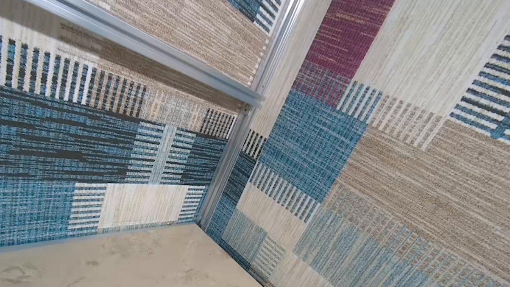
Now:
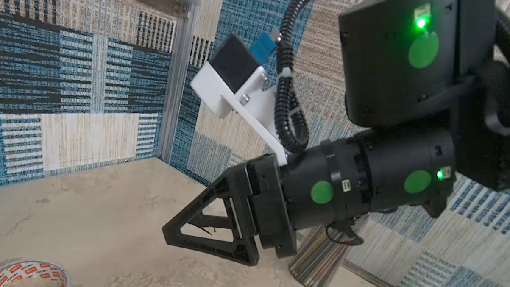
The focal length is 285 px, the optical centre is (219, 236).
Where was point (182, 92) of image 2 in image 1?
[231, 172]
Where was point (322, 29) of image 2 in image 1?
[369, 154]
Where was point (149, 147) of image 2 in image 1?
[191, 213]
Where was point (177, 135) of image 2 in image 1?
[218, 207]
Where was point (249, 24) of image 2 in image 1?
[302, 132]
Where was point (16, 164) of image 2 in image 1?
[77, 221]
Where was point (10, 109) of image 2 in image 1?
[85, 179]
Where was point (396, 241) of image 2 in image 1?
out of view
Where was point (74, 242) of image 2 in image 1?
out of view
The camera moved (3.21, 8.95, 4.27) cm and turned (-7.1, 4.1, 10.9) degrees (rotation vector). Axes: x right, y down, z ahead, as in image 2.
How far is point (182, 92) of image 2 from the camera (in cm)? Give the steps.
Same point in image 1: (231, 172)
Lens distortion: small, but non-square pixels can throw off triangulation
Depth by eye ≈ 79.2 cm
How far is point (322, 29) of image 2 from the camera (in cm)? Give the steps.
Same point in image 1: (369, 154)
Lens distortion: small, but non-square pixels can throw off triangulation
Depth by eye ≈ 57.7 cm
